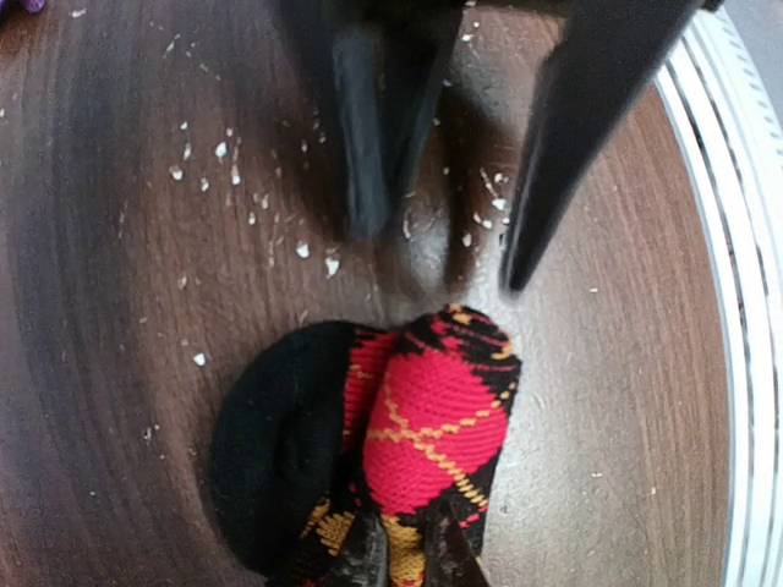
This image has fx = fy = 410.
In which direction and by how much should the end effector translate sideways to align with the red-and-black sock at 427,427? (in millimeters) A rough figure will do.
=> 4 mm to the right
wrist cam: the red-and-black sock at 427,427 above or below the jaws' center line, how far
(in millimeters) A rough figure will do.
=> 32 mm up
